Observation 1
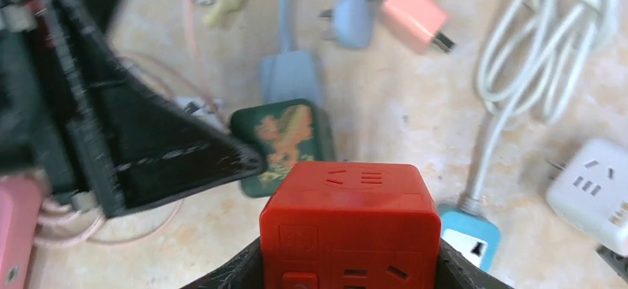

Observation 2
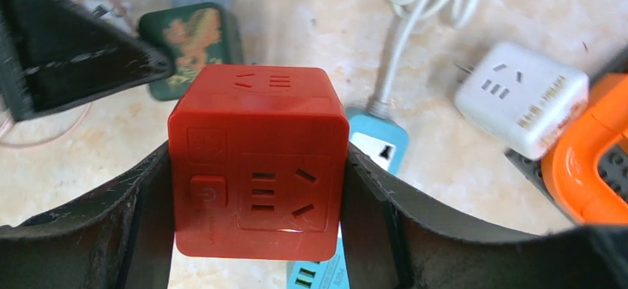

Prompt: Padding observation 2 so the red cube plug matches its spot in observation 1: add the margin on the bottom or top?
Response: top

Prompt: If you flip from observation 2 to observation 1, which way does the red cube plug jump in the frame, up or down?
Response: down

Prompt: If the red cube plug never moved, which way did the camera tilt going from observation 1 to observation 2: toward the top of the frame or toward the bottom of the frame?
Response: toward the bottom of the frame

